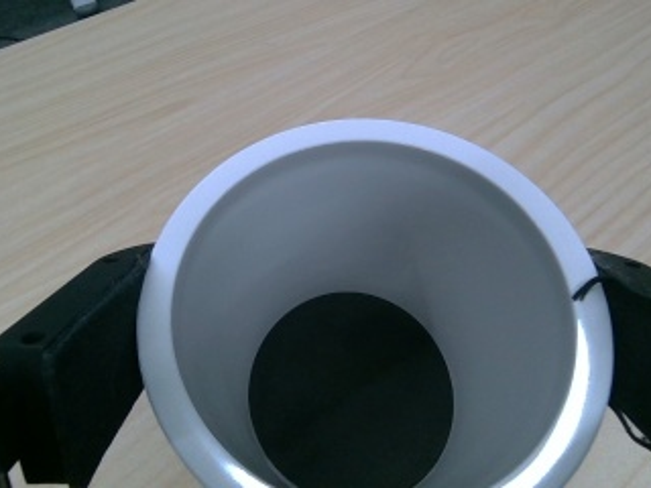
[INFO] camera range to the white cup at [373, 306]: 14.3 cm.
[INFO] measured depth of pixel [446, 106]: 24.3 cm.
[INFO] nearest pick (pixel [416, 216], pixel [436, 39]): Pixel [416, 216].
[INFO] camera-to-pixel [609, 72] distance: 25.6 cm.
